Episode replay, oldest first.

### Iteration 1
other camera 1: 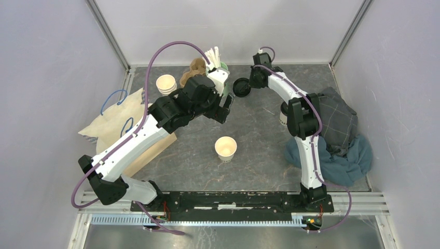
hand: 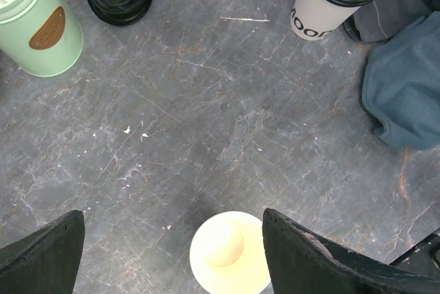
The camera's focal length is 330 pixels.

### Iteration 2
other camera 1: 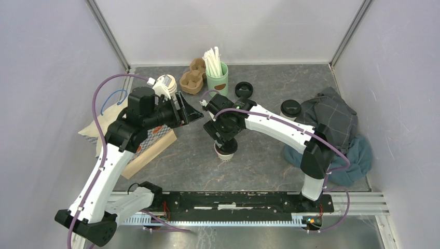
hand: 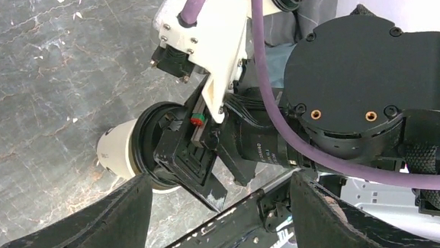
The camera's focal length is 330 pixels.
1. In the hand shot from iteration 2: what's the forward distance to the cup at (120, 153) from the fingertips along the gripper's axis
about 12.7 centimeters
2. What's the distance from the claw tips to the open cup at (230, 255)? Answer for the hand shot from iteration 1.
about 25.7 centimeters
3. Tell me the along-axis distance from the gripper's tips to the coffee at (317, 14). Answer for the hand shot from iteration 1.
about 31.8 centimeters
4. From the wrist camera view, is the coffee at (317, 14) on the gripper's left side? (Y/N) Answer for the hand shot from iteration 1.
N
